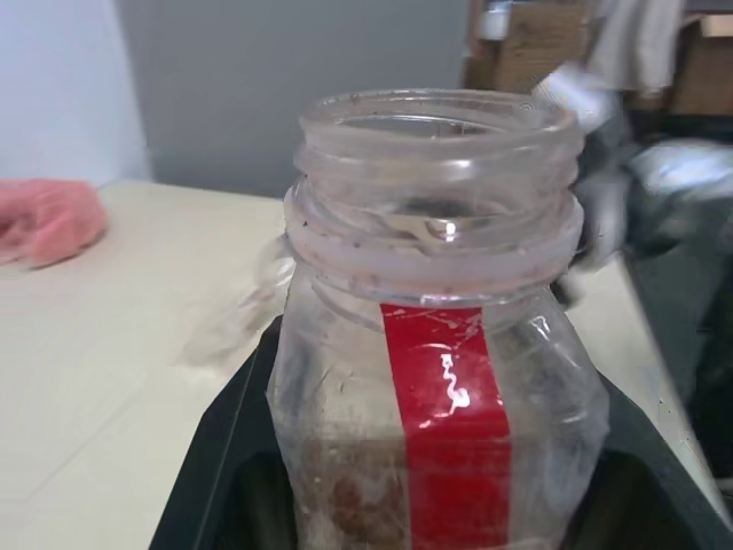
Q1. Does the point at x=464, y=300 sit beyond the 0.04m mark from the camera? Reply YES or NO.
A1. YES

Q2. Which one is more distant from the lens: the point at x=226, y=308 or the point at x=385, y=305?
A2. the point at x=226, y=308

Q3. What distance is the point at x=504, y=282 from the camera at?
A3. 0.060m

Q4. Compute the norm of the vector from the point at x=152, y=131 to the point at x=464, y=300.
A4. 0.870m

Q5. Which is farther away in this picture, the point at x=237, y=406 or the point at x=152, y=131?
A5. the point at x=152, y=131

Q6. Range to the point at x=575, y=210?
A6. 0.065m

